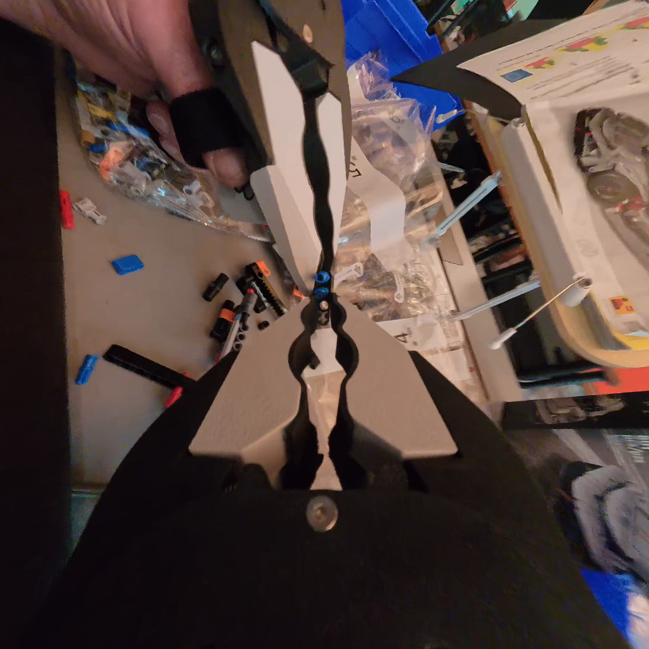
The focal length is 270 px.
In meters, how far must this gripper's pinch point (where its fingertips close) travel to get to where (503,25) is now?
3.427

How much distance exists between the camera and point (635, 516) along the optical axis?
0.329 metres

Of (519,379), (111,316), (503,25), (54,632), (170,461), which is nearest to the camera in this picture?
(54,632)

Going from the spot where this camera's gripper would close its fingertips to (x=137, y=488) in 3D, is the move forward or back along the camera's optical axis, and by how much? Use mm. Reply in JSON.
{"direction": "back", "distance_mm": 96}

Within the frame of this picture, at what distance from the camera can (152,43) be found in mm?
108

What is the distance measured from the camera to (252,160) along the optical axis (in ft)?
0.377

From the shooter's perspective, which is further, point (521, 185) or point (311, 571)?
point (521, 185)

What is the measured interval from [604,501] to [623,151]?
41.0 cm

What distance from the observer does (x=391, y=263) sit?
271 mm

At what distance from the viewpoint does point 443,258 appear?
52.0 cm

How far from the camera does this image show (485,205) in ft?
6.325

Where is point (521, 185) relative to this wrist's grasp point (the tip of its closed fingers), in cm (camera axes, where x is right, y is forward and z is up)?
(20.9, 13.6, 13.2)

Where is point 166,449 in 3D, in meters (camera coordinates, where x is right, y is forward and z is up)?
(-0.037, 0.063, -0.029)

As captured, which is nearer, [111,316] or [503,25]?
[111,316]

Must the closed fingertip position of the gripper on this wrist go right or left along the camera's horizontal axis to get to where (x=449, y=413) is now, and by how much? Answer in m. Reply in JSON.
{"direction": "right", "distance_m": 0.033}

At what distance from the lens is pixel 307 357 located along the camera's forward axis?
0.109 meters

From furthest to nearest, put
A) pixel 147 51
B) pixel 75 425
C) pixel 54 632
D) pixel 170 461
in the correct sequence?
1. pixel 75 425
2. pixel 147 51
3. pixel 170 461
4. pixel 54 632

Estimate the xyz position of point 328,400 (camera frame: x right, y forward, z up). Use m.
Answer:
(0.003, 0.242, -0.067)

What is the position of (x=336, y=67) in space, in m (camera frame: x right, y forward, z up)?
(0.006, 0.145, 0.137)

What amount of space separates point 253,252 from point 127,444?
0.167 m

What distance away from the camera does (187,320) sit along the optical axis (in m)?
0.192

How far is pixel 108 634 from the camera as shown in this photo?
3.7cm

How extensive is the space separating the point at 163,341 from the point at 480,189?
0.400 meters

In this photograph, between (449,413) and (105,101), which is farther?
(105,101)

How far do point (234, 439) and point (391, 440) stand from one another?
0.038 m

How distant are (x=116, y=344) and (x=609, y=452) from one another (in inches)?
21.23

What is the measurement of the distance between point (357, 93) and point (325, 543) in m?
0.526
